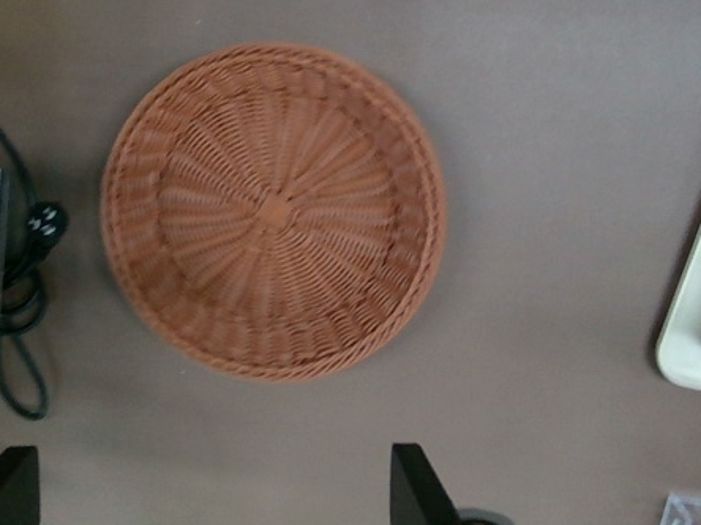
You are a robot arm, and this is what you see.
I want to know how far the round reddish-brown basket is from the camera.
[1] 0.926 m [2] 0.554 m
2
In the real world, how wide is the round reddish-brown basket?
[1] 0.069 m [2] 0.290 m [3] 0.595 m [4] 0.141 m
2
